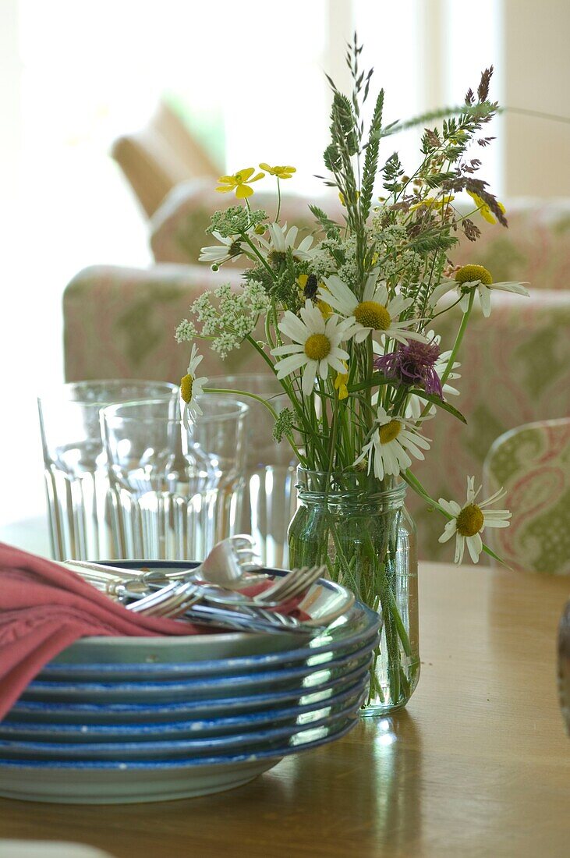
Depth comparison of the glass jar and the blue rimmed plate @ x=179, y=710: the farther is the glass jar.
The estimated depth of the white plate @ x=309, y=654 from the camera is 83.9 cm.
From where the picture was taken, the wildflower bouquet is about 93.4 cm away.
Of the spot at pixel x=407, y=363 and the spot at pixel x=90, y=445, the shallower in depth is the spot at pixel x=407, y=363.
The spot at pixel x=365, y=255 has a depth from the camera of 91.1 cm.
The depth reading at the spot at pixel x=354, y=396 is 92.0 cm.
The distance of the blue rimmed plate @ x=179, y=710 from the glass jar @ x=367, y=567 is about 17.1 cm.
